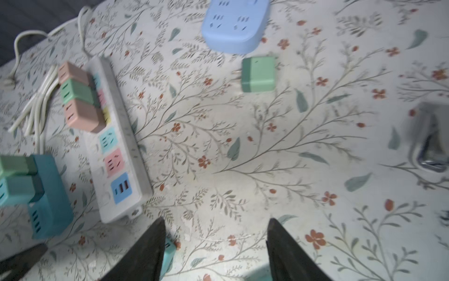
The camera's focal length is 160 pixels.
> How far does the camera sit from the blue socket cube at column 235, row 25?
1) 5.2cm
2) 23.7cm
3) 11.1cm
2) 23.7cm
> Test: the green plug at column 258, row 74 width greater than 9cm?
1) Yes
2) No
2) No
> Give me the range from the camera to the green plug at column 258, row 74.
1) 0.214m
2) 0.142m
1) 0.214m
